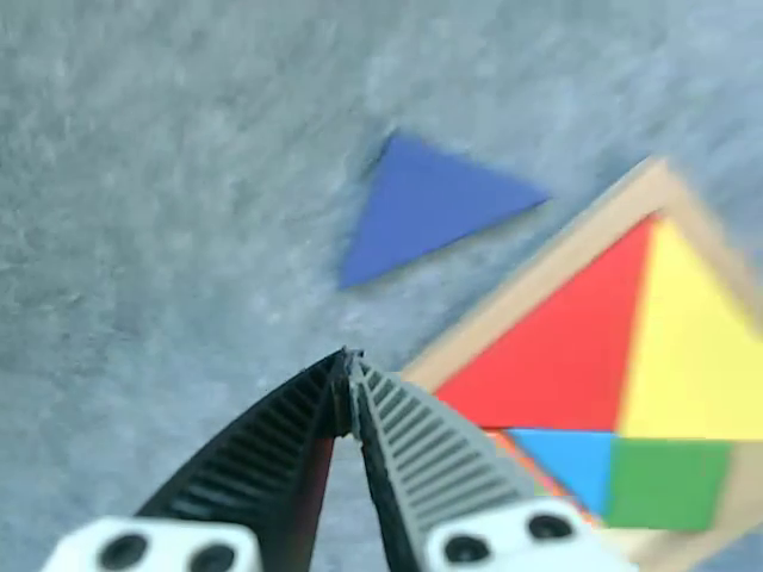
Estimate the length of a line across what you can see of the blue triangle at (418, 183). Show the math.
True span ≈ 3.6 cm
Edges: (396, 132), (446, 245)
Span in pixels = √((446 − 396)² + (245 − 132)²) = 124 px
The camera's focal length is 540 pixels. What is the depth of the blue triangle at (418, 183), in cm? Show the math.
Depth = focal length × true span ÷ span in pixels = 540 × 3.6 ÷ 124 = 15.7 cm
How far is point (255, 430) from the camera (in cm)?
9.8
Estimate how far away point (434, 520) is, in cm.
7.8
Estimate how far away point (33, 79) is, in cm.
15.2
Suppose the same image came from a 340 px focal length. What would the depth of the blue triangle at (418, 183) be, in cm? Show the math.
Depth = focal length × true span ÷ span in pixels = 340 × 3.6 ÷ 124 = 9.9 cm
